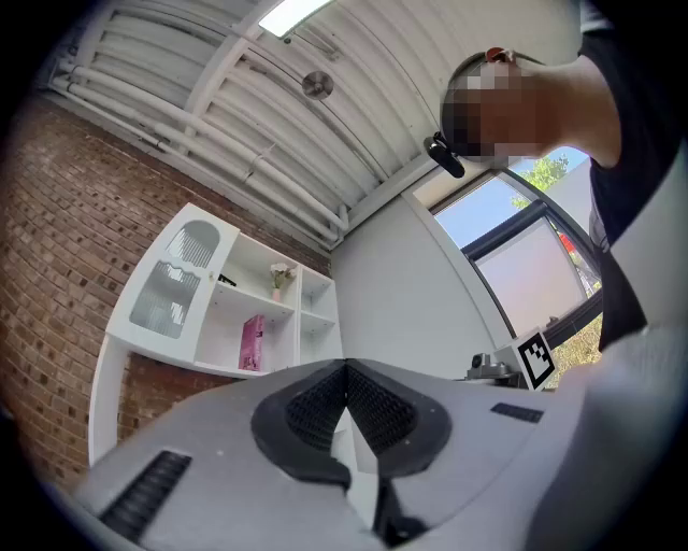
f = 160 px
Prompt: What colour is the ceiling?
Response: White or pale grey

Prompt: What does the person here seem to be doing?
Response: Someone seems to be holding or handling a gripper near a white shelving unit, though the exact task isn't clear.

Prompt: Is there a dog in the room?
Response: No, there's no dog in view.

Prompt: How far does the surface at (401, 382) lie from the point of view of this shot? (in cm) Digits only.
Response: 7.1

